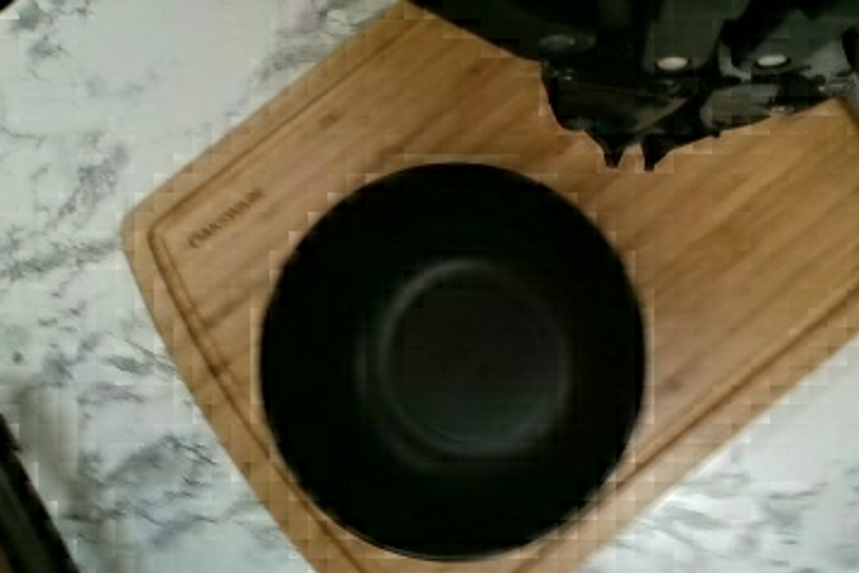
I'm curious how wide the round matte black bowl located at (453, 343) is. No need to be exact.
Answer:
17 centimetres
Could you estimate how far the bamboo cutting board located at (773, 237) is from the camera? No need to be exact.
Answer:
38 centimetres
